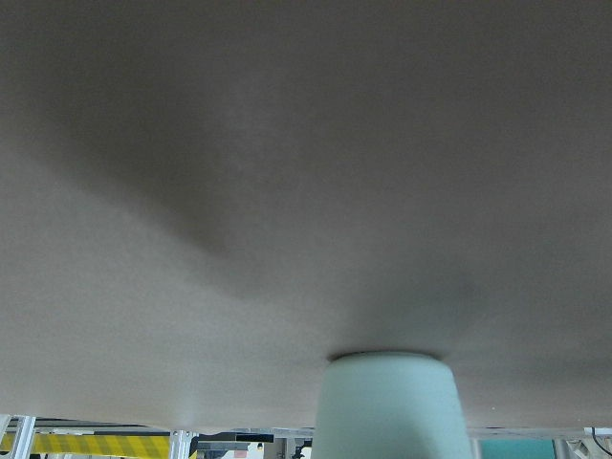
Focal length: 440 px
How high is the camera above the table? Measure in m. It's 0.038 m up.
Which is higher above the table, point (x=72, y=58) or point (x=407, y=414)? Point (x=407, y=414) is higher.
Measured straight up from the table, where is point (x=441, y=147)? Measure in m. It's 0.000 m up.
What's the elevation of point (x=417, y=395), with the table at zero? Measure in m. It's 0.018 m up.
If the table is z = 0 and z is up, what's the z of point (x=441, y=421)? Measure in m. Its height is 0.027 m.
